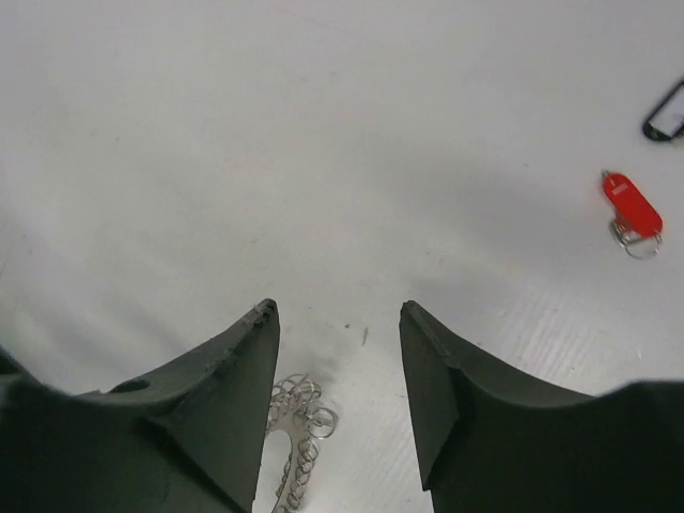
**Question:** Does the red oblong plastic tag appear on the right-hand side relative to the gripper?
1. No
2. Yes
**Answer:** 2. Yes

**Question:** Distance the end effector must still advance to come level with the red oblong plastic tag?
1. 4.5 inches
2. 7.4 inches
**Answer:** 1. 4.5 inches

